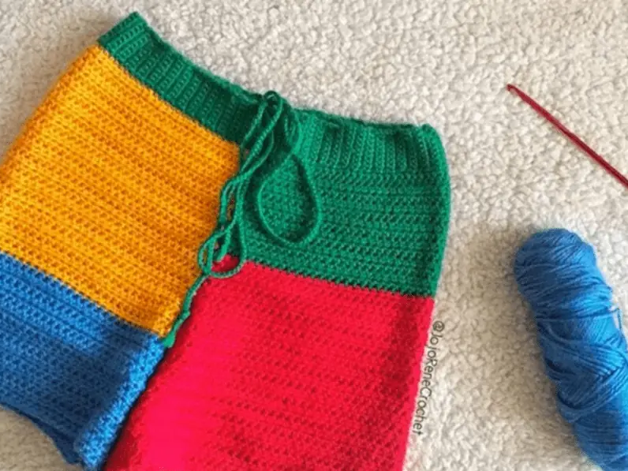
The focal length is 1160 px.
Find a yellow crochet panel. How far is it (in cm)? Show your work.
Pixel: (110, 194)
Edges: (61, 77), (165, 332)
Span in pixels = sqrt((165 - 61)^2 + (332 - 77)^2) = 275 px
Physical span ≈ 24.1 cm
Distance from the camera = focal length * physical span / span in pixels = 1160 * 24.1 / 275 = 101.7 cm
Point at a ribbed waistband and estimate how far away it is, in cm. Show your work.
Pixel: (242, 110)
Edges: (101, 44), (446, 177)
Span in pixels = sqrt((446 - 101)^2 + (177 - 44)^2) = 370 px
Physical span ≈ 33.1 cm
Distance from the camera = focal length * physical span / span in pixels = 1160 * 33.1 / 370 = 103.8 cm
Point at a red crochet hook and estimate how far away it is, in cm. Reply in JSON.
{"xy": [573, 137], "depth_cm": 108.2}
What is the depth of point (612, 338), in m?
1.01
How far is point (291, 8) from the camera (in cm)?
109.4
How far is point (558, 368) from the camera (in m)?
1.03
